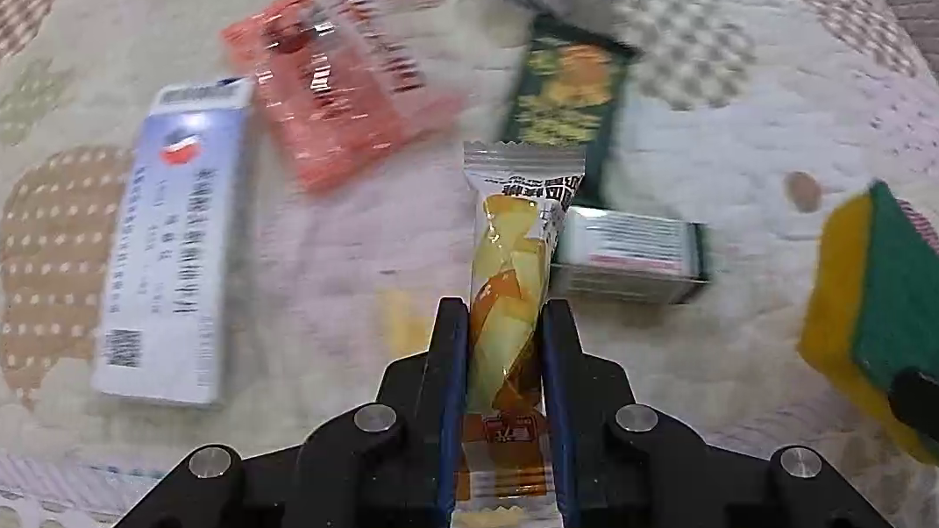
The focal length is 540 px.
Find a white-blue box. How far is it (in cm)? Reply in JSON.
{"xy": [177, 247], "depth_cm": 15.7}
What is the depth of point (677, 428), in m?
0.07
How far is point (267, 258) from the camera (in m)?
0.18
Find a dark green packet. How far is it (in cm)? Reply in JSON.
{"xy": [567, 107], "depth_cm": 21.3}
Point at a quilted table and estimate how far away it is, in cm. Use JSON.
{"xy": [773, 107], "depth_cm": 25.2}
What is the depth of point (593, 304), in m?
0.19
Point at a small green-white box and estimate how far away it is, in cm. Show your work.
Location: (633, 252)
Opposite edges: (627, 302), (636, 214)
Span in the image = sqrt((636 - 627)**2 + (302 - 214)**2) = 88 px
Real span ~ 3.1 cm
Depth = focal length * real span / span in the image = 540 * 3.1 / 88 = 19.0 cm
